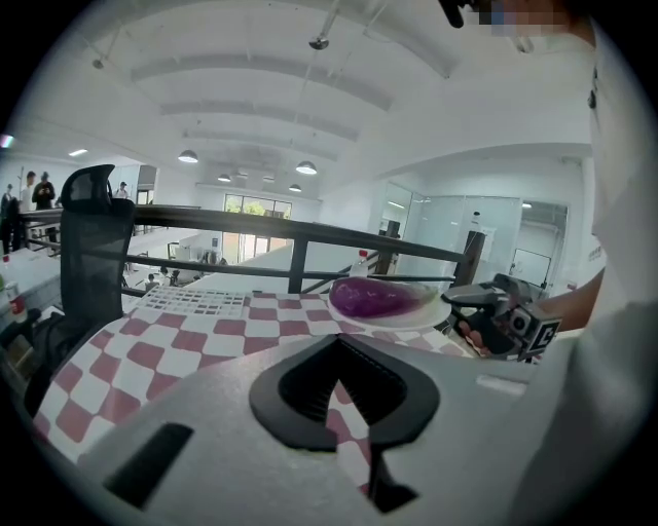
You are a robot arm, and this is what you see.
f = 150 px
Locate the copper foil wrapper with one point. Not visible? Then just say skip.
skip
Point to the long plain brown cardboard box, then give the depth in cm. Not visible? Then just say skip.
skip
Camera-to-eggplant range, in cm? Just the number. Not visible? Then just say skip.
14.9
